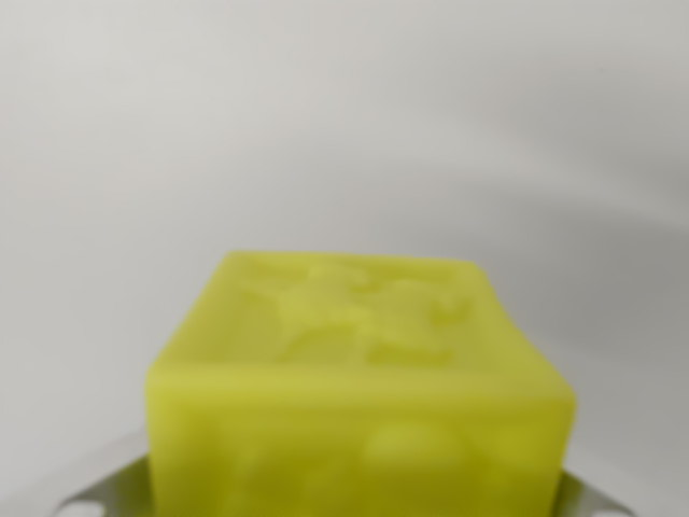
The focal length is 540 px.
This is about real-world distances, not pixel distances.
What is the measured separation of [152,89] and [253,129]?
55 mm

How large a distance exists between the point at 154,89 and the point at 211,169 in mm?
48

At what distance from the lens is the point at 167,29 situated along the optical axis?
0.275 metres

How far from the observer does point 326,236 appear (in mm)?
304

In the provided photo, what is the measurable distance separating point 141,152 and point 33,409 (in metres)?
0.176

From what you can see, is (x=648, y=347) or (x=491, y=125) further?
(x=648, y=347)

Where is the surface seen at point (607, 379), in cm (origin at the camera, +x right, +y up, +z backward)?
(15.2, -7.1, -32.8)

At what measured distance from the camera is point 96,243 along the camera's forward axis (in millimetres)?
306

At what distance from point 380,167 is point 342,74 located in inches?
2.01

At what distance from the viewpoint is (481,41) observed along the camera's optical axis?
0.904 ft

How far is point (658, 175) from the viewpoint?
0.293 m

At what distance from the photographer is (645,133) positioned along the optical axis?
0.287 m

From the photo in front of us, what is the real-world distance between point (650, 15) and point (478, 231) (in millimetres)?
134

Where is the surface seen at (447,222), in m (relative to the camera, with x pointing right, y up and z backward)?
(0.052, 0.021, -0.302)

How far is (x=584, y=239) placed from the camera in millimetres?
304

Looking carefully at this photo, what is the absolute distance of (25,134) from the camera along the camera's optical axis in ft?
0.950

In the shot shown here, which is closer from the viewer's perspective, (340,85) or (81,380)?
(340,85)

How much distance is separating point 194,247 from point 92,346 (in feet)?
0.293

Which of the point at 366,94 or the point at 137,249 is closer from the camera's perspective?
the point at 366,94

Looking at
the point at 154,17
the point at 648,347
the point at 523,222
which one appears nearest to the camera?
the point at 154,17

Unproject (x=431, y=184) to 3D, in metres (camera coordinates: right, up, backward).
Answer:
(0.042, 0.041, -0.296)

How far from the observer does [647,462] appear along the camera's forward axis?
344 millimetres

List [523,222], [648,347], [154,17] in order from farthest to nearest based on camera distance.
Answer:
[648,347]
[523,222]
[154,17]
